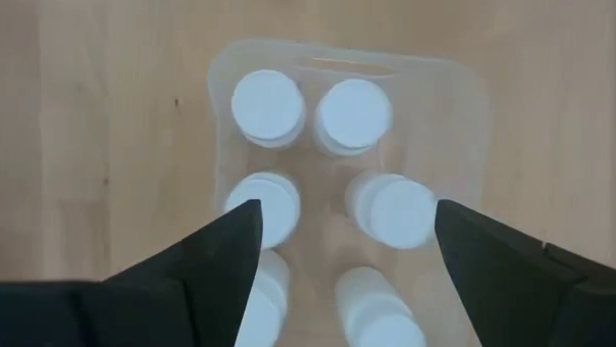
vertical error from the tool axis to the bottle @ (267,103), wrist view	2.7cm up
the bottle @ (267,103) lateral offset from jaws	3.3cm to the left
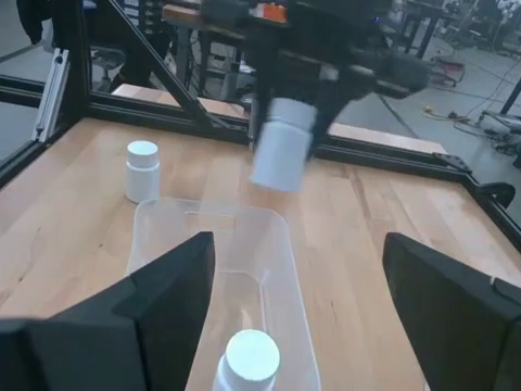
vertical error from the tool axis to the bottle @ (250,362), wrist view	12.1cm down
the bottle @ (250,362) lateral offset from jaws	2.3cm to the left
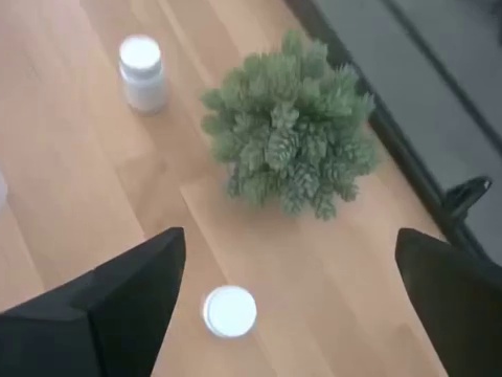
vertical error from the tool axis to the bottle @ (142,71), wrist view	4.7cm up
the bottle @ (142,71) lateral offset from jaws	11.1cm to the left
